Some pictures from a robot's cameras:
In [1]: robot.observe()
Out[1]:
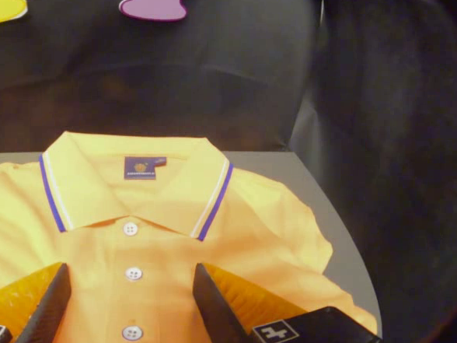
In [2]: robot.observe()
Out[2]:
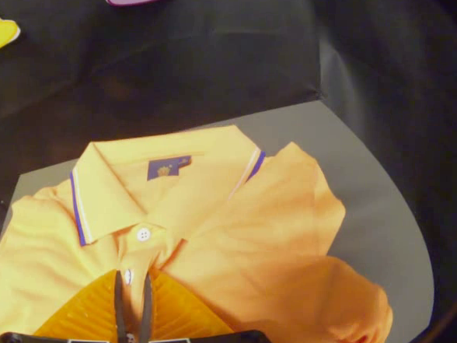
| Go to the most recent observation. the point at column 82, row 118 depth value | 51.7 centimetres |
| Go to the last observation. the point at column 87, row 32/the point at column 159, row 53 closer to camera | the point at column 87, row 32 |
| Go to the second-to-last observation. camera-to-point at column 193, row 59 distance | 51.5 centimetres |
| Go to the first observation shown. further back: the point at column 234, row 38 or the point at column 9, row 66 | the point at column 234, row 38 |
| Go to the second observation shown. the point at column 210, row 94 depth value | 61.5 centimetres |
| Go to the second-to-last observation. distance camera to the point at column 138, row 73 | 49.6 centimetres |
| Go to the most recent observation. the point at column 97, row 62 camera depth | 43.1 centimetres |
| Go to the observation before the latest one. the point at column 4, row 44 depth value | 27.9 centimetres |
